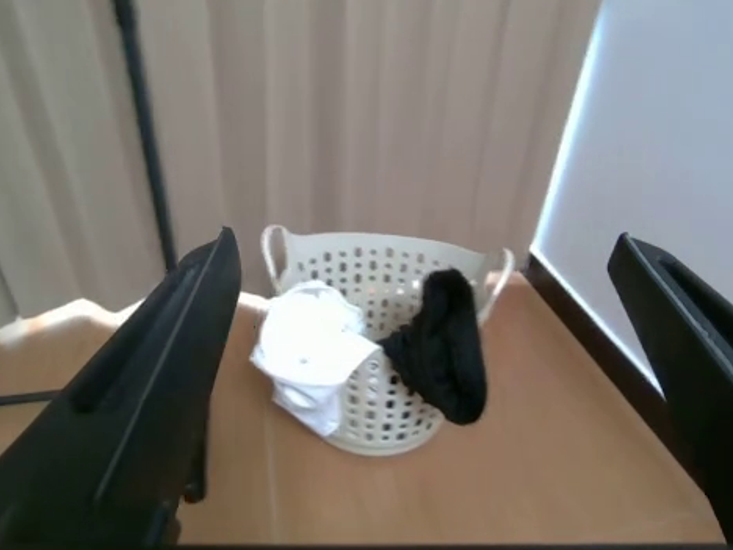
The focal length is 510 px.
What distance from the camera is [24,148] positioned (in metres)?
1.10

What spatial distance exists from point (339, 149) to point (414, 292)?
0.38 meters

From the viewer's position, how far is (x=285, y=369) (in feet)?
2.53

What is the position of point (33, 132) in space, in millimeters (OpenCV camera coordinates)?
(-681, -292, 1076)

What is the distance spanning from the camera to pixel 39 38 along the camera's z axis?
97.8cm

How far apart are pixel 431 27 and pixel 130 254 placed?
2.922 ft

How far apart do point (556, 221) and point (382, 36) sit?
27.21 inches

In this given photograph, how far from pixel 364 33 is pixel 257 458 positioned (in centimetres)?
89.9

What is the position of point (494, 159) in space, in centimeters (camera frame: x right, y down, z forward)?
(33.5, -30.2, 132.9)

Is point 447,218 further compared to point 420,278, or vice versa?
point 447,218

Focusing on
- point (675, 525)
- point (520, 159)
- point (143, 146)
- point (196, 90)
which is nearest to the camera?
point (143, 146)

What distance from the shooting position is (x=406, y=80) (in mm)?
1165

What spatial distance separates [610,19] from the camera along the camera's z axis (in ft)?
3.77

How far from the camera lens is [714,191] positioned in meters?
0.92

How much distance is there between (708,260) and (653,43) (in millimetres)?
467

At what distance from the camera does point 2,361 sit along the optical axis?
1.19m

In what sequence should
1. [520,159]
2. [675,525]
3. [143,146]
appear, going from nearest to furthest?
[143,146], [675,525], [520,159]

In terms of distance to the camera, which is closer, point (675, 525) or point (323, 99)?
point (675, 525)

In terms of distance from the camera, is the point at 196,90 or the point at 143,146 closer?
the point at 143,146

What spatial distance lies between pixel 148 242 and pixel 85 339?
275 mm

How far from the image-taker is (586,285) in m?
1.30

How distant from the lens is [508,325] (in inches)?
54.26

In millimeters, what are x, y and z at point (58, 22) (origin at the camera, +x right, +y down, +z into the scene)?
(-577, -474, 985)
